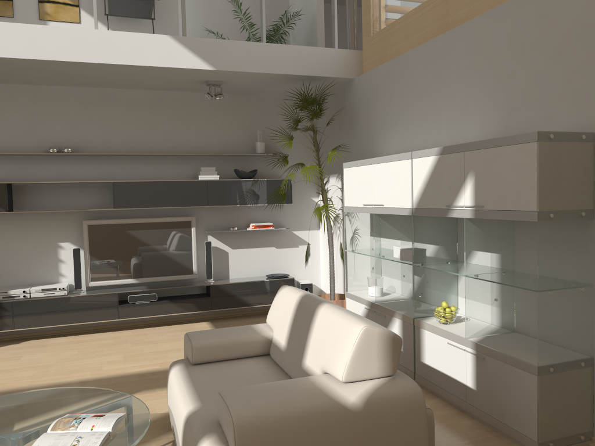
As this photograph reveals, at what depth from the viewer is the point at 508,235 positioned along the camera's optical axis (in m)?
3.41

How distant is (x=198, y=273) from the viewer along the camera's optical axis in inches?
243

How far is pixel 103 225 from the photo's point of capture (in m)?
5.70

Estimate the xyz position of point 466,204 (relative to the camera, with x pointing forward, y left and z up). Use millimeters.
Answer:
(3264, -1073, 116)

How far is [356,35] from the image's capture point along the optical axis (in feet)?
18.9

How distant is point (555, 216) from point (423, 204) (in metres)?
1.07

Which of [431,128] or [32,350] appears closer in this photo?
[431,128]

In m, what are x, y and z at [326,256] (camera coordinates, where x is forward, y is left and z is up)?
(6.50, -0.36, -0.43)

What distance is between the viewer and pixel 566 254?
2793mm

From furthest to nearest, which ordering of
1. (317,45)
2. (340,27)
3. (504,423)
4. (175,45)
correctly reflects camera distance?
(340,27) > (317,45) > (175,45) > (504,423)

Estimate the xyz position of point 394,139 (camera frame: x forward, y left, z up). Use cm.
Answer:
(483, -91, 79)

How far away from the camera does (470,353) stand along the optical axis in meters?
3.29

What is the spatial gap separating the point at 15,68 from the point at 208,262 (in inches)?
109

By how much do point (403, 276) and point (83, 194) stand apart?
3579 mm

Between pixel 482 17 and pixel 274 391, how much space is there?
116 inches

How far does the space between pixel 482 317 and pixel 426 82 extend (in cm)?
202

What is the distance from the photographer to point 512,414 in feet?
9.71

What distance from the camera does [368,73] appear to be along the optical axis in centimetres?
526

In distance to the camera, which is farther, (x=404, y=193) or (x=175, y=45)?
(x=175, y=45)

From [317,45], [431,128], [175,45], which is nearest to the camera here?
[431,128]

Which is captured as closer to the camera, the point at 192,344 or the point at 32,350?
the point at 192,344

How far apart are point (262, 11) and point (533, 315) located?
3827 millimetres

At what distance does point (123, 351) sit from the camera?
16.3 ft
